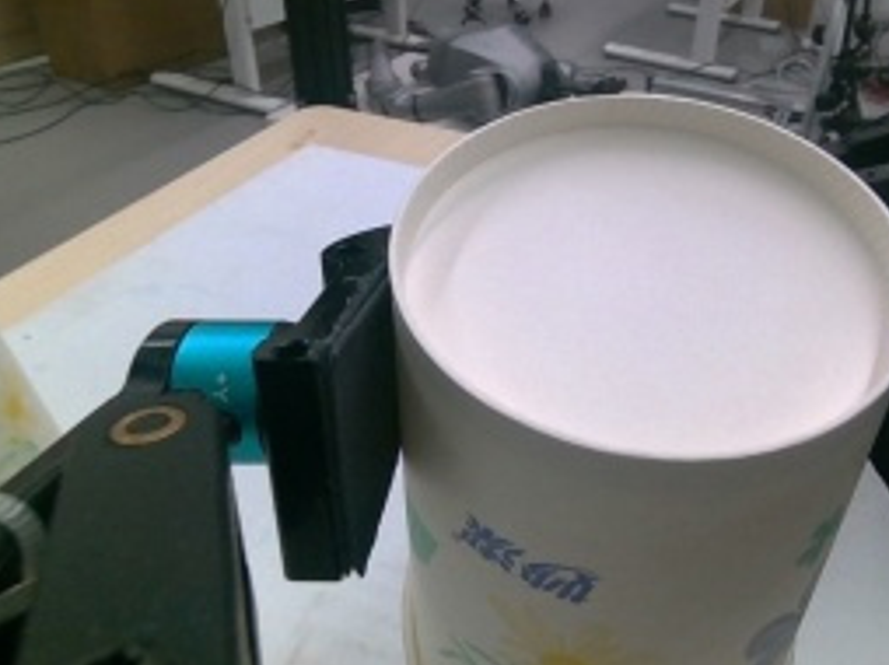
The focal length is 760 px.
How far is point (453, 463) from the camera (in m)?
0.079
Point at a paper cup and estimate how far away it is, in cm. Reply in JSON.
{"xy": [656, 271], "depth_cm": 8.8}
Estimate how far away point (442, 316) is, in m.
0.082
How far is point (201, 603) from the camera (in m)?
0.050
